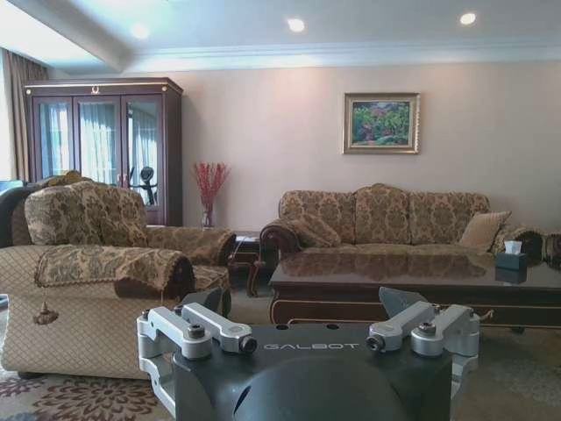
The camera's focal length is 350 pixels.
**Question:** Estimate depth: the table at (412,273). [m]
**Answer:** 1.82 meters

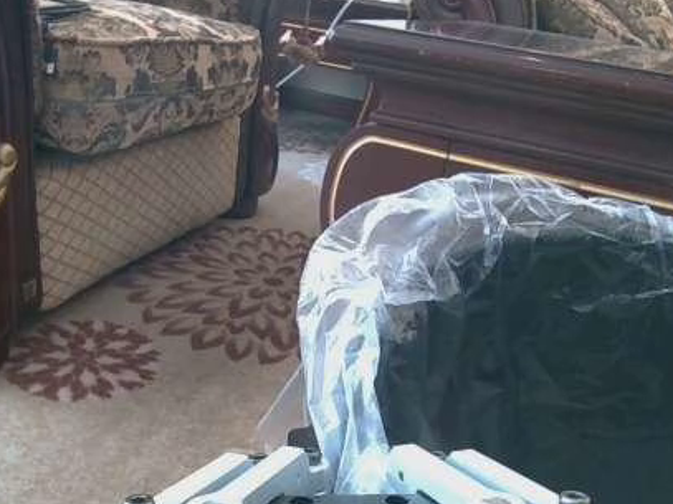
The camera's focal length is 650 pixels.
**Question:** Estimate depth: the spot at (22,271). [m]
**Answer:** 0.85 meters

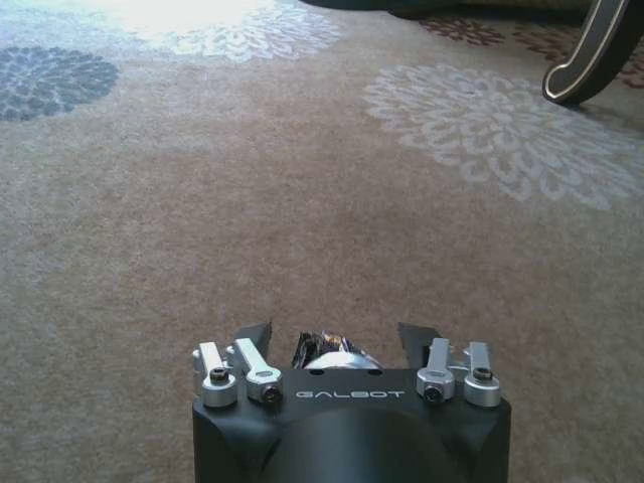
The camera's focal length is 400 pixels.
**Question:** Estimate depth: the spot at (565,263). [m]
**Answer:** 0.38 meters

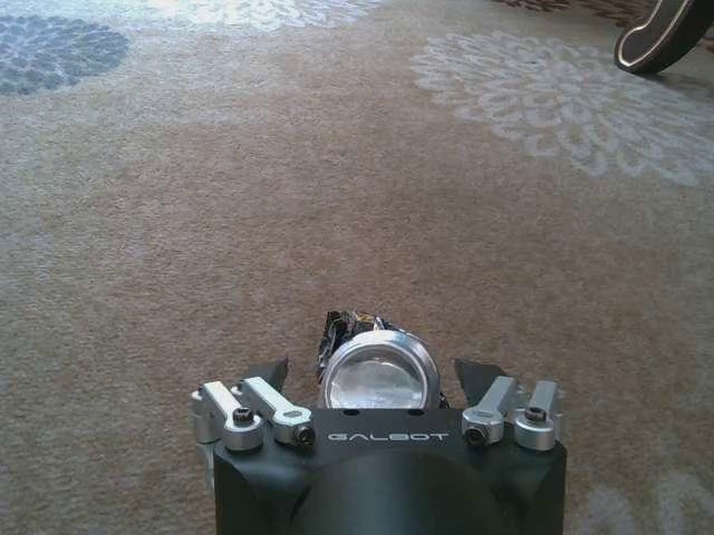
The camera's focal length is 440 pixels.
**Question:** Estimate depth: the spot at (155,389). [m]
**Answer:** 0.23 meters

